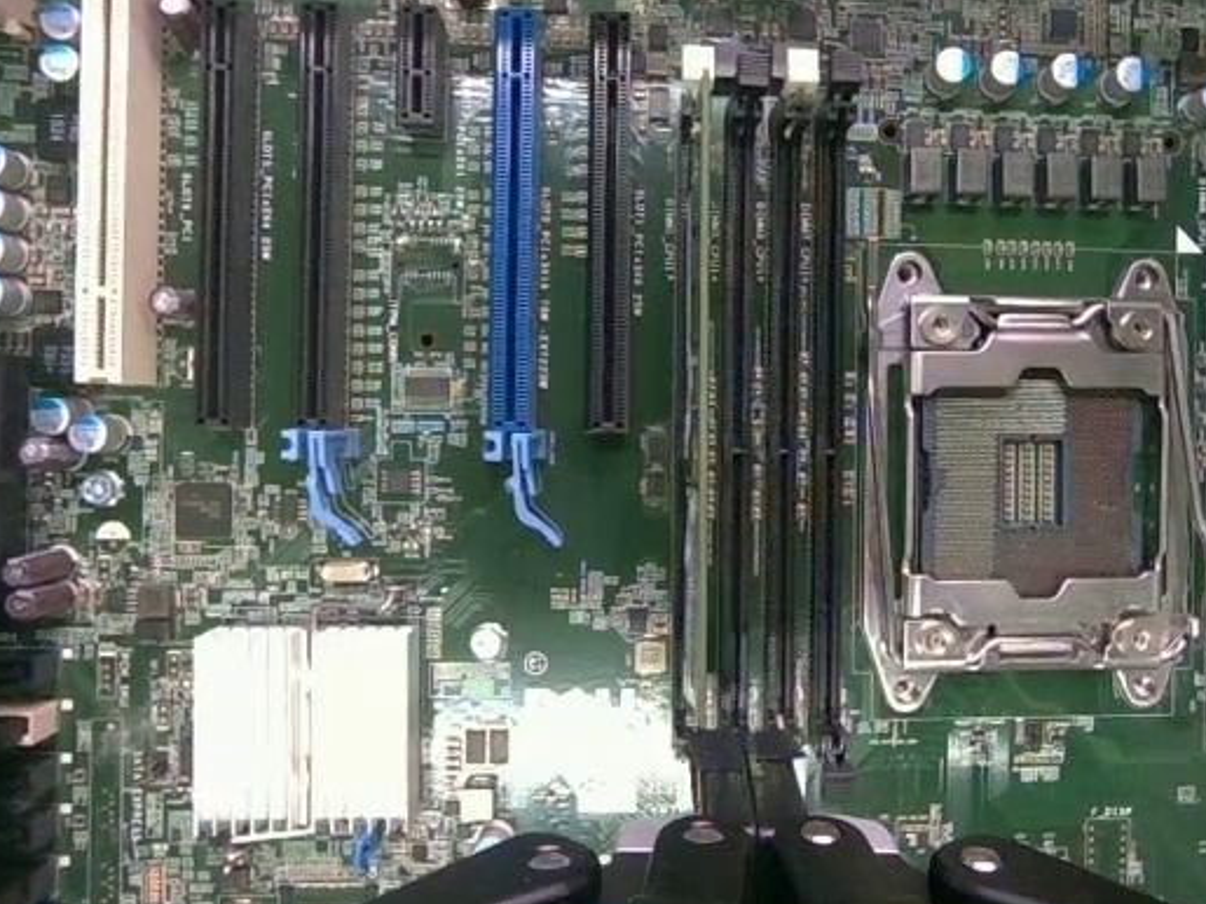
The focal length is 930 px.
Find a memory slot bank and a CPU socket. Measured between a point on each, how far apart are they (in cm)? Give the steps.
Memory slot bank: at (792, 411), depth ≈ 20.7 cm
CPU socket: at (1033, 471), depth ≈ 21.0 cm
Difference across the image ≈ 5.7 cm
Depth difference = 21.0 − 20.7 = 0.3 cm
Total distance = √(difference across the image² + depth difference²) = √(5.7² + 0.3²) = 5.7 cm
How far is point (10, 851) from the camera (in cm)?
18.9
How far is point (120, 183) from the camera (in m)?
0.188
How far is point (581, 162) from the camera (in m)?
0.206
